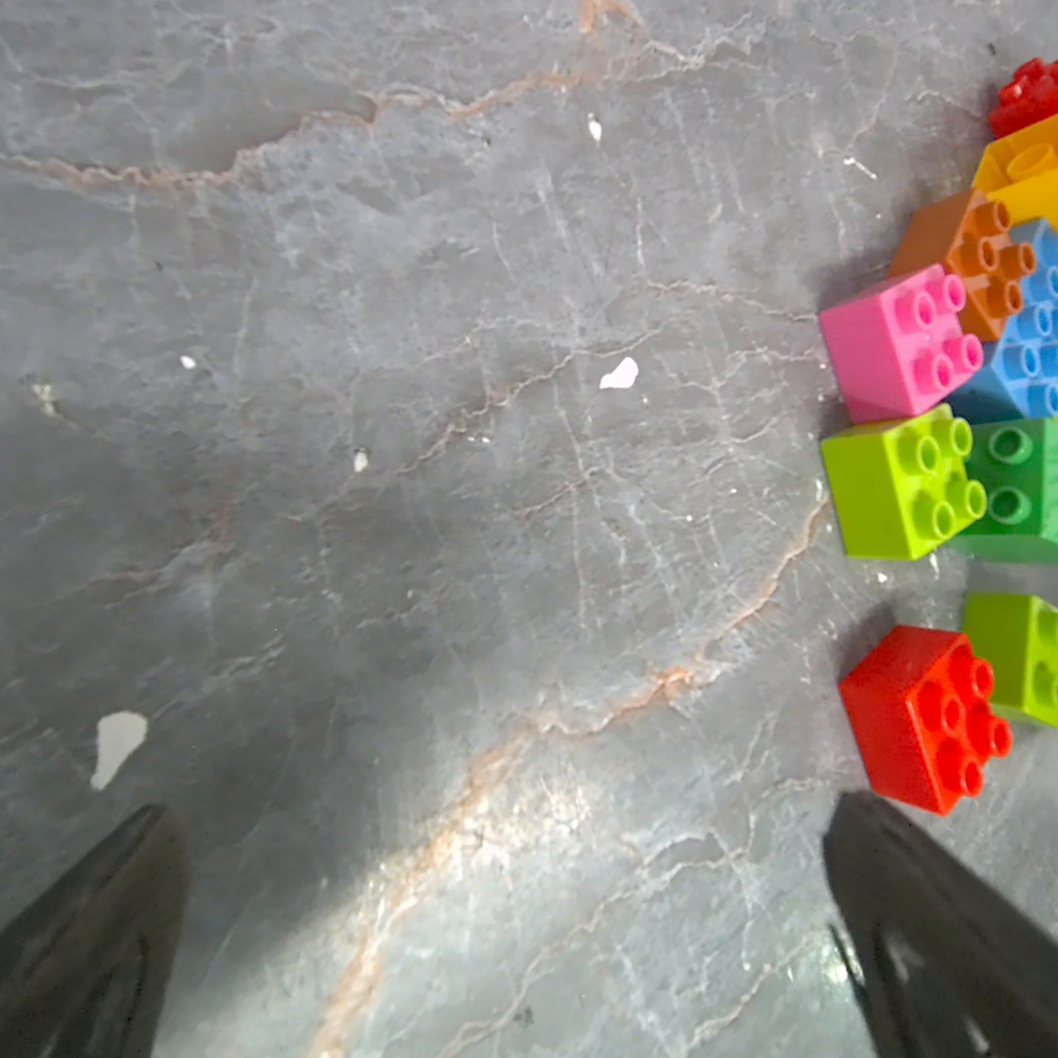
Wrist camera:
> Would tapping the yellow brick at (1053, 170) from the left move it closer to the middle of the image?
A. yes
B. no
B
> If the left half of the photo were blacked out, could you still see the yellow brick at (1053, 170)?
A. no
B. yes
B
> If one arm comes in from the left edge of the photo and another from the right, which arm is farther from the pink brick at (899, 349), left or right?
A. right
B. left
B
